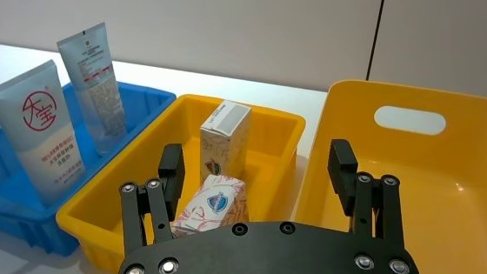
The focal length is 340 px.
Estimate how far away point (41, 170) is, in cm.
33.0
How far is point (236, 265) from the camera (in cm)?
10.9
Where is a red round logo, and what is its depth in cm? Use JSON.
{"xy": [39, 105], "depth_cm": 31.1}
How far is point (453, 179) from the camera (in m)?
0.43
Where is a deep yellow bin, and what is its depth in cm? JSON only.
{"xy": [459, 174], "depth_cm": 42.6}
